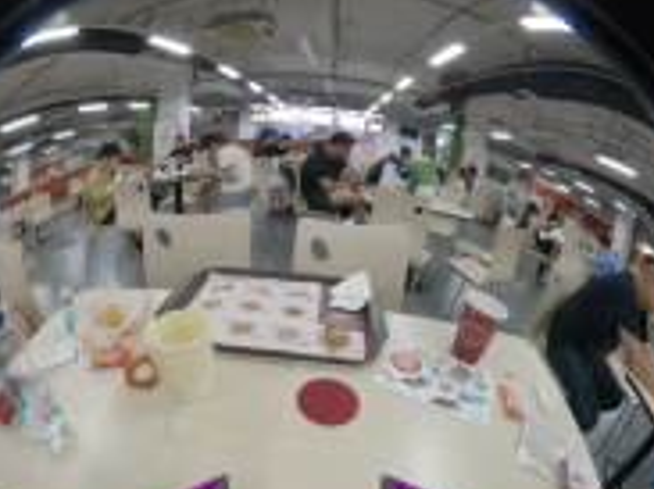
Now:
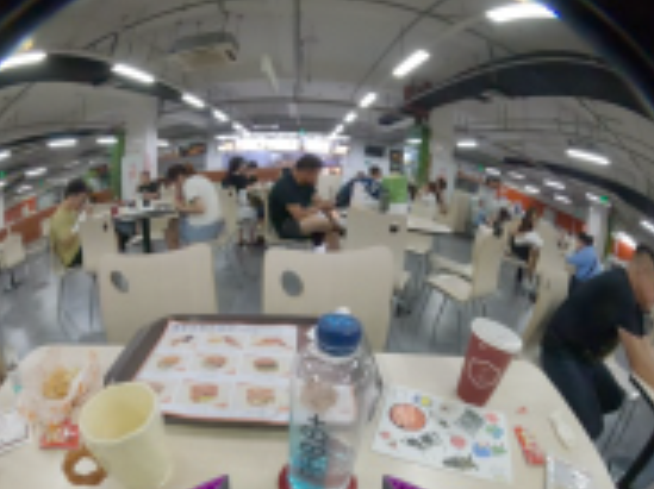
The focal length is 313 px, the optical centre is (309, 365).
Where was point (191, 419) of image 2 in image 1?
[229, 347]
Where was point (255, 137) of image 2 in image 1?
[289, 109]
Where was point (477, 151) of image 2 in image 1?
[510, 144]
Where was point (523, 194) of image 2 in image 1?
[554, 192]
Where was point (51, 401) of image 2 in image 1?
[106, 329]
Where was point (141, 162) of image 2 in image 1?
[173, 127]
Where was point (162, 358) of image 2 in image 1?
[205, 301]
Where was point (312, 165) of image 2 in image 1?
[345, 142]
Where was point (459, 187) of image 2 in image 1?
[490, 176]
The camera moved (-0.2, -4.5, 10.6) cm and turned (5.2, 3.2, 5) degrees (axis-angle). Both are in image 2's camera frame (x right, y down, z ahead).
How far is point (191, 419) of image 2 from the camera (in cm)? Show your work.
Same point in image 1: (229, 347)
Lens distortion: too large to triangulate
Depth by eye ≈ 39.6 cm
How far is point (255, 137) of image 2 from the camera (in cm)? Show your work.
Same point in image 1: (289, 109)
Lens distortion: too large to triangulate
Depth by eye ≈ 506.5 cm
